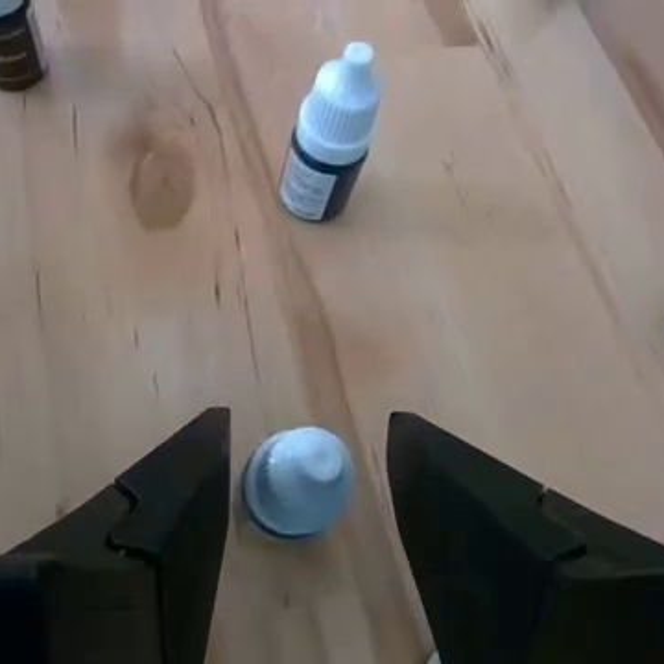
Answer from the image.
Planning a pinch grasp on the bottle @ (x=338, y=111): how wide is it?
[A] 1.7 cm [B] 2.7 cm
A
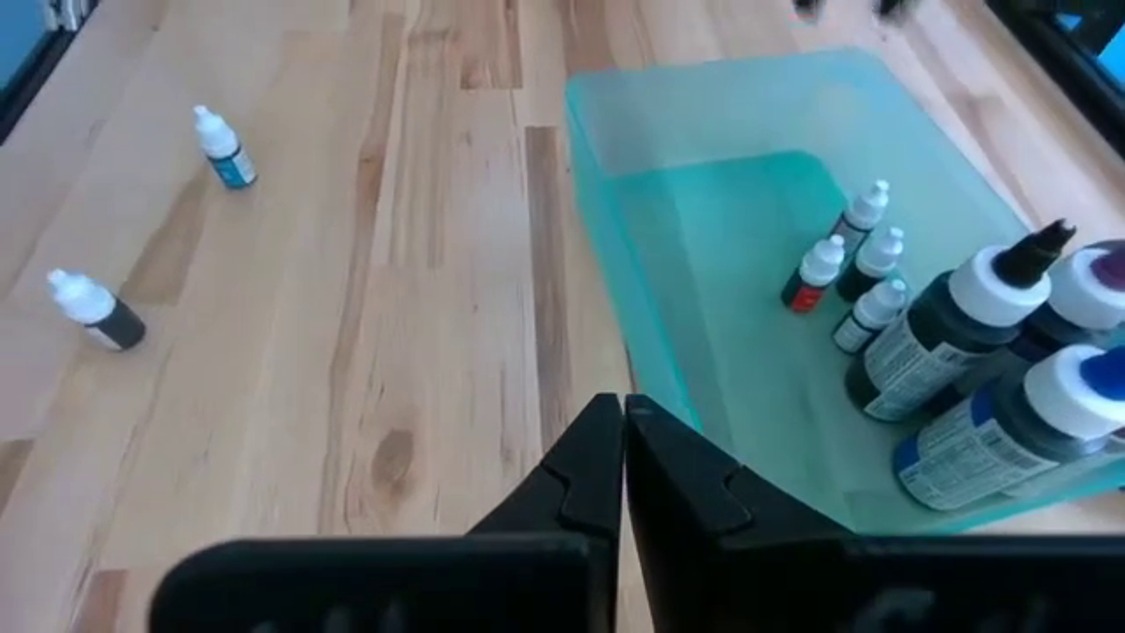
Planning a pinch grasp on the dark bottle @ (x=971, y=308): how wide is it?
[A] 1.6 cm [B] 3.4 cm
B
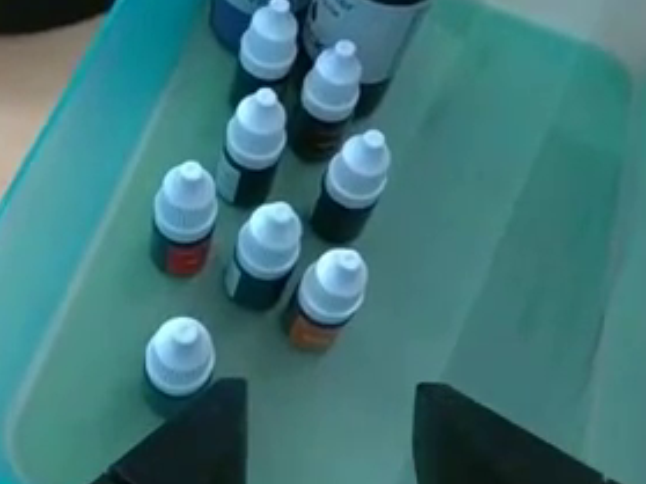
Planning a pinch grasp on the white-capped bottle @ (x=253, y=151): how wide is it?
1.7 cm.
